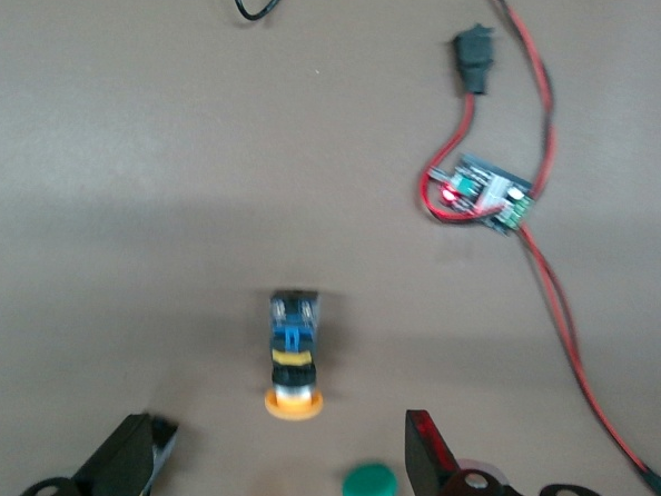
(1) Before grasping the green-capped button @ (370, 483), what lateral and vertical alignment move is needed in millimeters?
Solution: Shift it 53 mm right and 104 mm down.
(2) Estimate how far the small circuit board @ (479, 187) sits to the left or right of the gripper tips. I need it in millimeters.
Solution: Roughly 116 mm right for the small circuit board @ (479, 187).
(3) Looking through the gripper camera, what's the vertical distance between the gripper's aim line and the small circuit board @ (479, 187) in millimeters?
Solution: Should be 98 mm up.
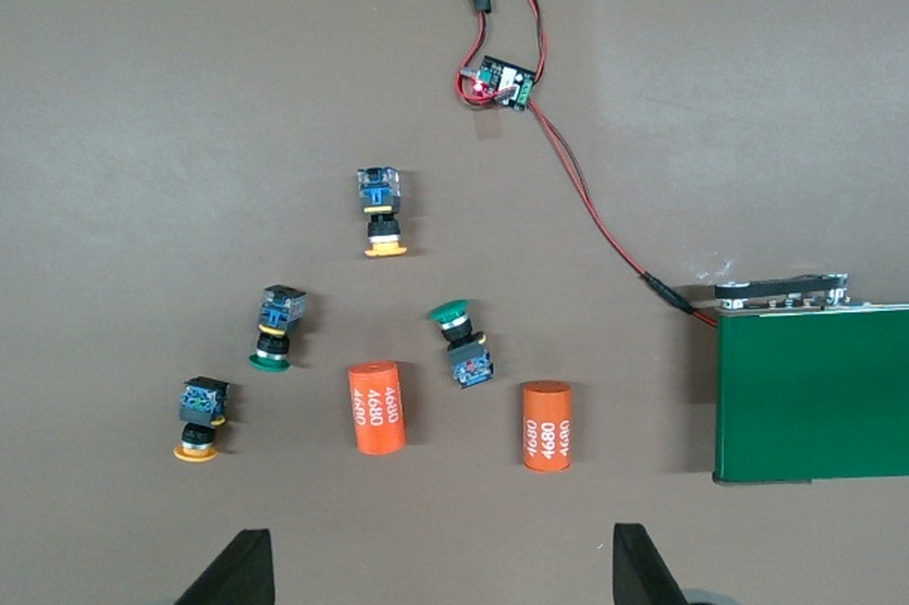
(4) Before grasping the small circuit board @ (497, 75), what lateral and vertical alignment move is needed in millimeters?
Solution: Shift it 22 mm right and 249 mm up.
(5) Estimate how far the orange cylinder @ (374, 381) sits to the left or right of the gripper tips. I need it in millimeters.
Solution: Roughly 91 mm left for the orange cylinder @ (374, 381).
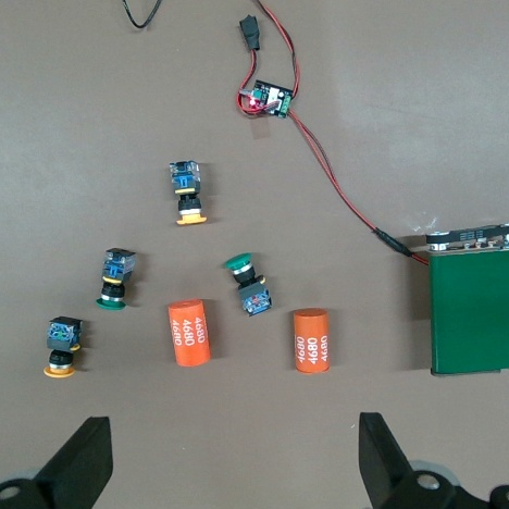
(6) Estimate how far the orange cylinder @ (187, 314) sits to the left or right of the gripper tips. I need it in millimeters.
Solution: Roughly 90 mm left for the orange cylinder @ (187, 314).
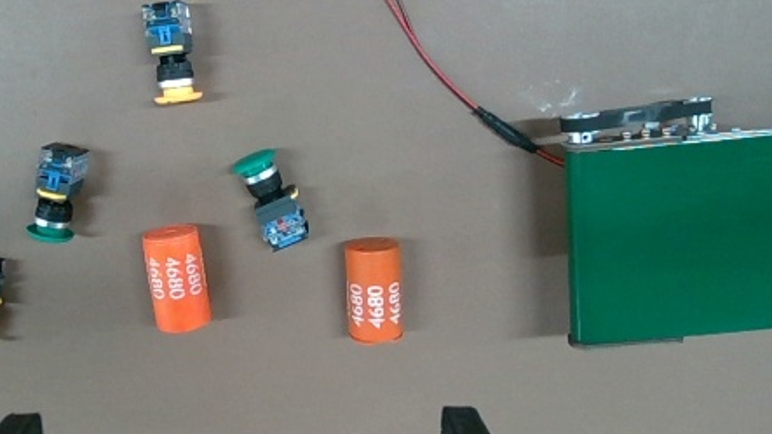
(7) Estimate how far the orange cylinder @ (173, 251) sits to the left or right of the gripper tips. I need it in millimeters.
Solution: Roughly 83 mm left for the orange cylinder @ (173, 251).
